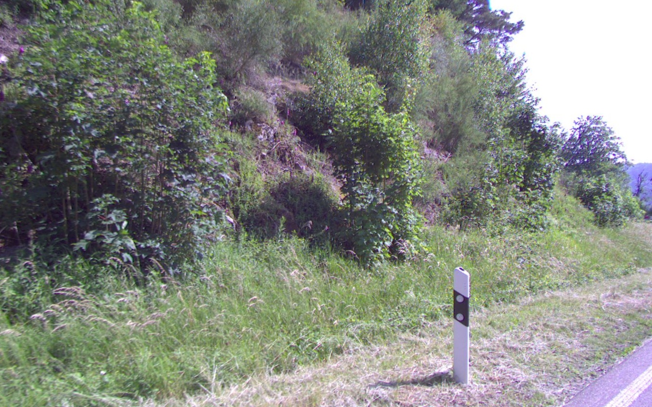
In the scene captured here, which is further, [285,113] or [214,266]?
[285,113]

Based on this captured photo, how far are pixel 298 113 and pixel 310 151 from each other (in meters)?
1.70

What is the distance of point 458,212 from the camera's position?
12764mm

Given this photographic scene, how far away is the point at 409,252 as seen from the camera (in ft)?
29.8

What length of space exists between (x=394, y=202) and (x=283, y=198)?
2174 mm

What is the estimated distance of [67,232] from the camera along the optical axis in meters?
5.23

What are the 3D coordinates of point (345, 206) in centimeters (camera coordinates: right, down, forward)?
(38, 6, 979)

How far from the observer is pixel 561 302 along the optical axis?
816cm

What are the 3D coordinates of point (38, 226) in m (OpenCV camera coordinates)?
(-3.42, 0.27, 5.31)

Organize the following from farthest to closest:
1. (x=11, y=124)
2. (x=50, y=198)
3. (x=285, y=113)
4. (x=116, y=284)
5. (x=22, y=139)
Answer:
(x=285, y=113)
(x=22, y=139)
(x=11, y=124)
(x=50, y=198)
(x=116, y=284)

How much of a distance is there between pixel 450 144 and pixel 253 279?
11.2 metres

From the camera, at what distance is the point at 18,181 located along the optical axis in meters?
5.70

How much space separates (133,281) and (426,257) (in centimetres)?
570

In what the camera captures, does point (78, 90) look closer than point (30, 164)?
No

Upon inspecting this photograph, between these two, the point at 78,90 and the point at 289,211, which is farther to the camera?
the point at 289,211

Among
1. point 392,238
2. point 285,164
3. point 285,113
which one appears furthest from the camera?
point 285,113

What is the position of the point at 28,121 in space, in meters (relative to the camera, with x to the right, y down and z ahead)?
(-3.86, -1.04, 5.81)

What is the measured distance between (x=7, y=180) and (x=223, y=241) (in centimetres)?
289

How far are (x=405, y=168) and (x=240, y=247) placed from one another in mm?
3608

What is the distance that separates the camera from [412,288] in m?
7.57

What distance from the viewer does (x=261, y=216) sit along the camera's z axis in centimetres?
853

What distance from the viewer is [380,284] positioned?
23.1 ft

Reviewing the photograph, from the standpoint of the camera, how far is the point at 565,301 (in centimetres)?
813
